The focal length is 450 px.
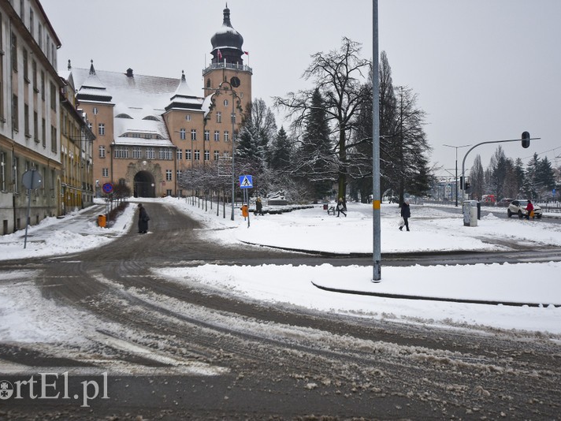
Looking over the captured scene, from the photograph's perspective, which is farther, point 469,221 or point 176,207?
point 176,207

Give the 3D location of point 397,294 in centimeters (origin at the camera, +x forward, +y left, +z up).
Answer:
(859, -221, -158)

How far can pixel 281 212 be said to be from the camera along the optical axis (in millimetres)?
43826

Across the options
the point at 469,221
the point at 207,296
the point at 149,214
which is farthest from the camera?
the point at 149,214

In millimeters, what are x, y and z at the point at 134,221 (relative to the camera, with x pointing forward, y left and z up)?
(35619, 11598, -906)

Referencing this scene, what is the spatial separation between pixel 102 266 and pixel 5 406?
32.5 feet

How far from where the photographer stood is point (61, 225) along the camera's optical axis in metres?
28.3

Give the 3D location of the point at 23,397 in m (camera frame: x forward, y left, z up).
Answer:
(4.12, 2.37, -1.73)

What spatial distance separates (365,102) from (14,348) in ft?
125

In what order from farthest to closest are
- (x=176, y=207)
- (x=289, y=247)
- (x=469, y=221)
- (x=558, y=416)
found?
(x=176, y=207), (x=469, y=221), (x=289, y=247), (x=558, y=416)

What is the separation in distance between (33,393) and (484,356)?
484 cm

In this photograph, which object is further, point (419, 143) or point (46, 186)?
point (419, 143)

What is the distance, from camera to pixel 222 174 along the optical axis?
43446mm

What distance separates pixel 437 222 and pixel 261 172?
3433cm

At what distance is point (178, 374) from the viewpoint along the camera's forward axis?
465 centimetres

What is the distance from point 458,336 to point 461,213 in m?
47.0

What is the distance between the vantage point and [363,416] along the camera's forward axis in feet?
12.5

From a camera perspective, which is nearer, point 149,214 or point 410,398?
point 410,398

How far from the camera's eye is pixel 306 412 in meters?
3.86

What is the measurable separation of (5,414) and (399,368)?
12.5ft

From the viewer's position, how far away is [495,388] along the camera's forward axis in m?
4.41

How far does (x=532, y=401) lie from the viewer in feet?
13.5

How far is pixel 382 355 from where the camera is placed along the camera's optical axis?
17.4ft
